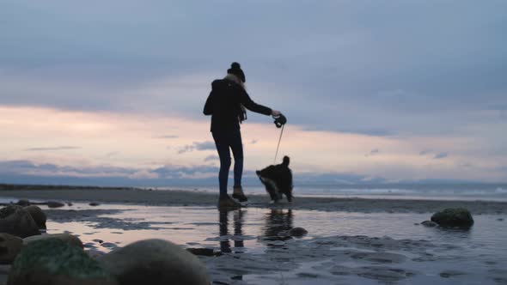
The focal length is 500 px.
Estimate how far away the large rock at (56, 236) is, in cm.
330.0
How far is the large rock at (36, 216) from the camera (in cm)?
558.6
